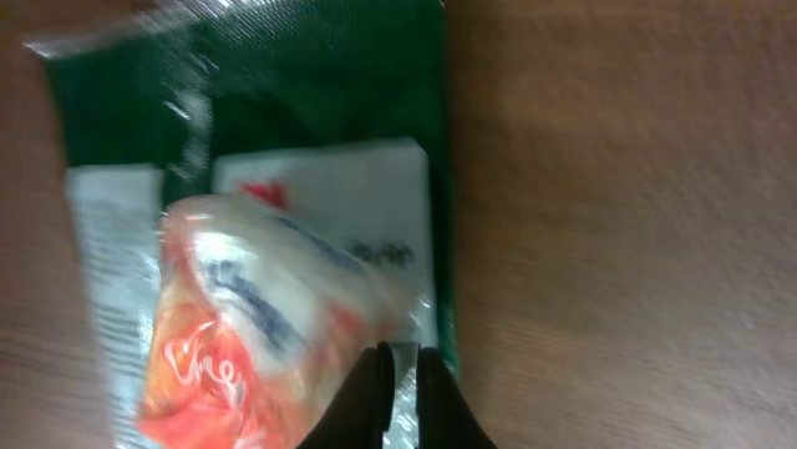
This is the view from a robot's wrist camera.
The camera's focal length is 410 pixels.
Operator: gripper axis vs the long green packet at pixel (226,95): inside 30mm? Reply YES or NO.
Robot: NO
Operator: Q: in the gripper's frame, how should the end effector translate to align with the orange-and-white crinkly plastic packet at pixel (275,306)?
Robot: Shift 30mm left and 9mm up.
Operator: What's the depth to the orange-and-white crinkly plastic packet at pixel (275,306)?
Robot: Estimated at 103mm.
Operator: Determine if the end effector, advanced 74mm along its pointing direction, would still be short of the long green packet at pixel (226,95). Reply YES or NO.
Robot: NO
